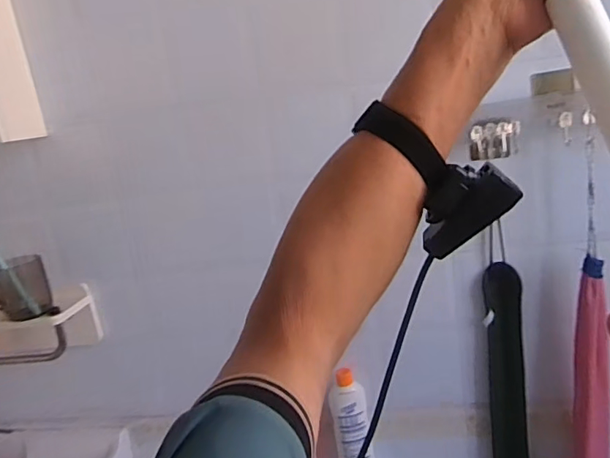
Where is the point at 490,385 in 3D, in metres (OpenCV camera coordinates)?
(0.329, 0.277, 0.914)

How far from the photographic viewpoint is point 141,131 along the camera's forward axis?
0.951 m

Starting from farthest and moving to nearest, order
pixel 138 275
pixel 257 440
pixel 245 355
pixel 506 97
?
pixel 138 275, pixel 506 97, pixel 245 355, pixel 257 440

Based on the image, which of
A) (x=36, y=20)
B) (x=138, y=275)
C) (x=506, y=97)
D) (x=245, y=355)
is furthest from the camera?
(x=138, y=275)

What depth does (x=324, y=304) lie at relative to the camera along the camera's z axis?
1.048 feet

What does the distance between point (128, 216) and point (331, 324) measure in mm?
772

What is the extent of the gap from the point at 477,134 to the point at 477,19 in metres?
0.468

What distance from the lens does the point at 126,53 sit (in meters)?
0.904

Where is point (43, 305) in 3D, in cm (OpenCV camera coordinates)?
(-46.6, 13.7, 96.5)

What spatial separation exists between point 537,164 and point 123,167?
71.7cm

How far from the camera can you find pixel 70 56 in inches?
35.95

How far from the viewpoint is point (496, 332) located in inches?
34.99

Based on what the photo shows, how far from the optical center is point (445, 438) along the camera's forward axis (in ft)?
3.281

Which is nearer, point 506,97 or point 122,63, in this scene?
point 506,97

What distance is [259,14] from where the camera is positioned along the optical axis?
84.3 cm

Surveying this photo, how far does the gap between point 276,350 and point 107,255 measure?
2.642 ft

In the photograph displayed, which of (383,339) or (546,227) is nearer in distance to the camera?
(546,227)

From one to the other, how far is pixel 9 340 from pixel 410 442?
817mm

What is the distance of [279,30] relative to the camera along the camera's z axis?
2.757ft

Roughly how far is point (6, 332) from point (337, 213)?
0.982 meters

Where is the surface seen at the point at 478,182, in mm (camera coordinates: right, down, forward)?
(112, -30, 332)

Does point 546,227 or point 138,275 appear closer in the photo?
point 546,227

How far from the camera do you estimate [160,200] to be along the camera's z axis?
3.233 ft
